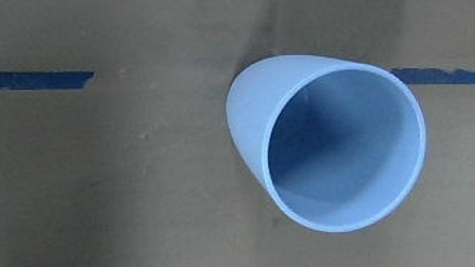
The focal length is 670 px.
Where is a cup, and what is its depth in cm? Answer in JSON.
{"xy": [328, 131], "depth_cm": 38.8}
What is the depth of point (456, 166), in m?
0.43
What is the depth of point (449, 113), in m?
0.43
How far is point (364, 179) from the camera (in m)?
0.34
